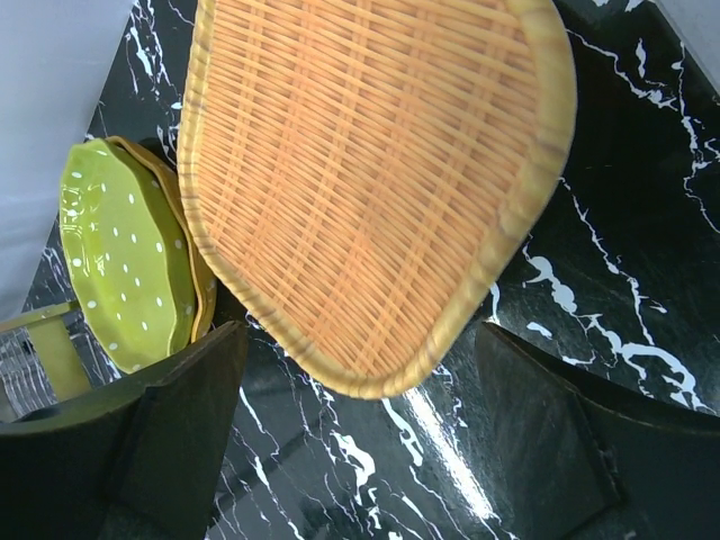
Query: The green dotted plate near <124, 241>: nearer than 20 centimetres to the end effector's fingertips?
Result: no
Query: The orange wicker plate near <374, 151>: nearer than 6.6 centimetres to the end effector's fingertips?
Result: no
